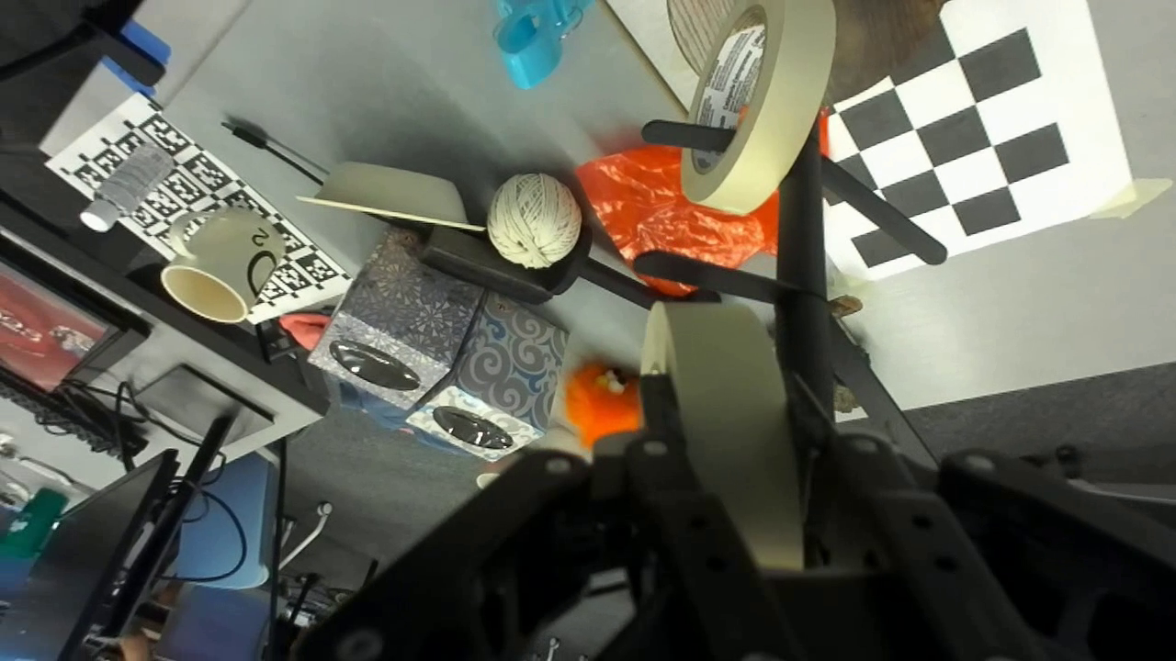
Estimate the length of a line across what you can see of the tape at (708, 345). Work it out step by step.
True span ≈ 6.6 cm
Edge pixels: (677, 303), (802, 535)
Span in the image = √((802 - 677)² + (535 - 303)²) = 264 px
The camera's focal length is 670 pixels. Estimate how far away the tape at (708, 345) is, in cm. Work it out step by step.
Depth = focal length · true span / span in the image = 670 · 6.6 / 264 = 16.8 cm
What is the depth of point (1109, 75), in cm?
44.4
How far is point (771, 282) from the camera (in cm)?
25.6
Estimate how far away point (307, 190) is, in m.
0.68
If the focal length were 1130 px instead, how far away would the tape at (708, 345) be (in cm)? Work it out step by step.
Depth = focal length · true span / span in the image = 1130 · 6.6 / 264 = 28.2 cm
